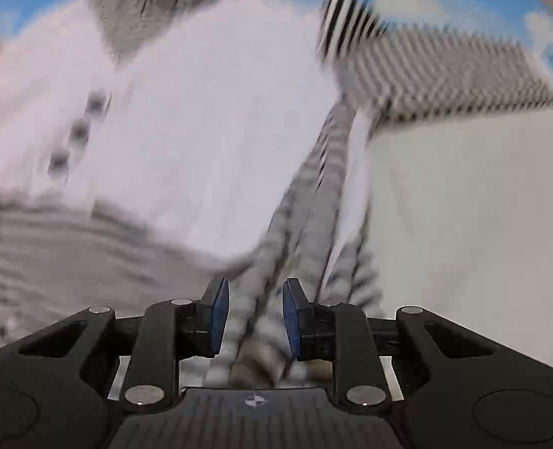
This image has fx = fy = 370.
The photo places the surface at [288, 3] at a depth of 51.8 cm.
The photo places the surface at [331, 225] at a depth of 26.9 cm.
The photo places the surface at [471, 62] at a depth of 43.1 cm.
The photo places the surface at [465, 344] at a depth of 7.5 cm.
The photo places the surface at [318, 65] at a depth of 40.2 cm.
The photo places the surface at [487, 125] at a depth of 38.1 cm.
